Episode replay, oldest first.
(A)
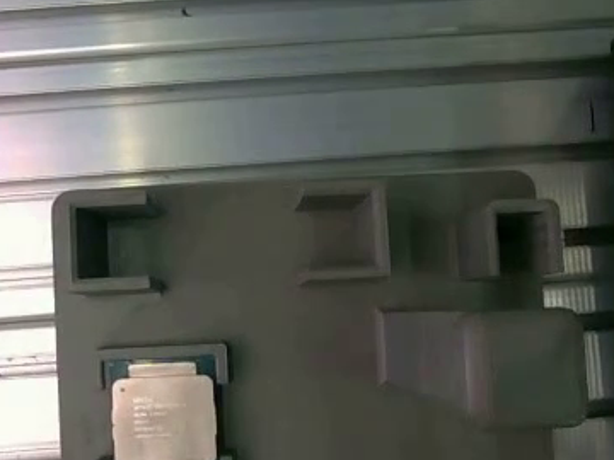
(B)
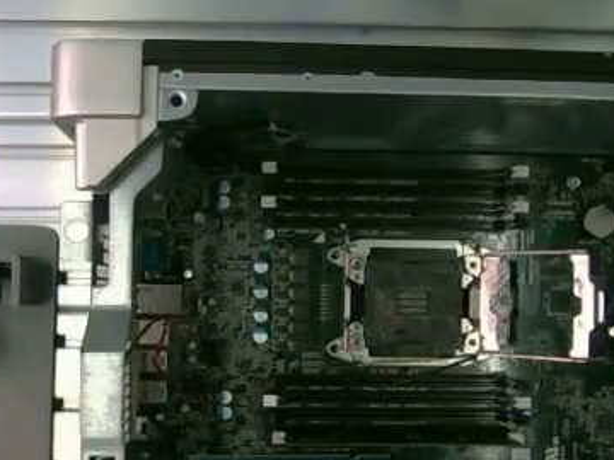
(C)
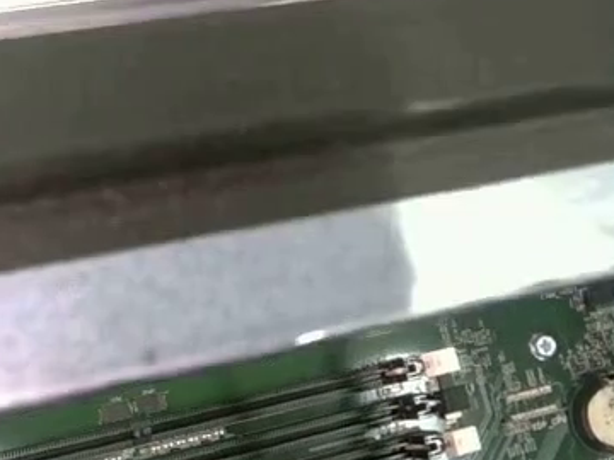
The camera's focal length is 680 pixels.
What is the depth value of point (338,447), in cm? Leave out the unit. 18.1
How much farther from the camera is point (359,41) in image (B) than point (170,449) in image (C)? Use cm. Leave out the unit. 27.5
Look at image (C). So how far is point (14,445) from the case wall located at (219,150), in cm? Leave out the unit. 15.7
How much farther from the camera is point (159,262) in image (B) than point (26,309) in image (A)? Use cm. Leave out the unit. 10.3
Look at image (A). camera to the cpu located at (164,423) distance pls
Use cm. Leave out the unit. 27.3
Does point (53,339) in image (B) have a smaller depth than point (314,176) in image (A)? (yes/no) No.
